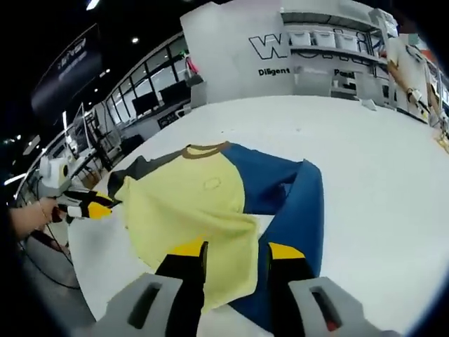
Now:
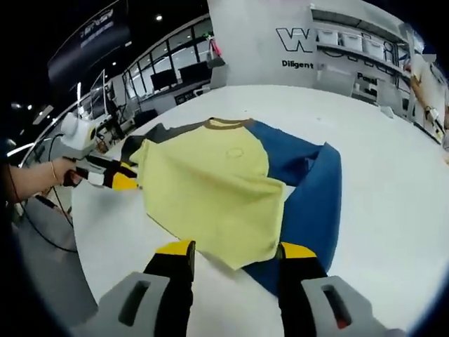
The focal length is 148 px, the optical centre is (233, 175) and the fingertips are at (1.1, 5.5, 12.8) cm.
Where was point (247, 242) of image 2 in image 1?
[229, 281]
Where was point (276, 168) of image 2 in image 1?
[253, 197]
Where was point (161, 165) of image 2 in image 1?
[142, 203]
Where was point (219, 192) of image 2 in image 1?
[198, 231]
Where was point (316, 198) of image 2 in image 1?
[295, 224]
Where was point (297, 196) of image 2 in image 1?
[276, 225]
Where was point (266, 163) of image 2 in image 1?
[242, 194]
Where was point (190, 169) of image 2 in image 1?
[170, 207]
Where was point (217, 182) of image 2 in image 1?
[195, 221]
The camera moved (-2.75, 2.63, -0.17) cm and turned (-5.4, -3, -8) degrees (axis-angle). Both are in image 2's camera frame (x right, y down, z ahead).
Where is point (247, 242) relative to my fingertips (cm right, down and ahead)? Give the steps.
In image 1: (229, 281)
Lens distortion: too large to triangulate
Depth by eye: about 13.3 cm
Right of the camera: about 1.4 cm
Down from the camera: about 6.6 cm
From the fingertips = (right, down, depth) - fingertips = (1.4, 6.6, 13.3) - (1.1, 5.5, 12.8) = (0.3, 1.1, 0.5) cm
Would the fingertips close on that exact spot? maybe
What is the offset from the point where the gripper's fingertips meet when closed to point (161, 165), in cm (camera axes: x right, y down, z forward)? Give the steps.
In image 1: (142, 203)
Lens distortion: too large to triangulate
Depth by eye: about 24.6 cm
Right of the camera: about -13.1 cm
Down from the camera: about -1.8 cm
From the fingertips = (right, down, depth) - fingertips = (-13.1, -1.8, 24.6) - (1.1, 5.5, 12.8) = (-14.2, -7.3, 11.8) cm
Would the fingertips close on that exact spot? no
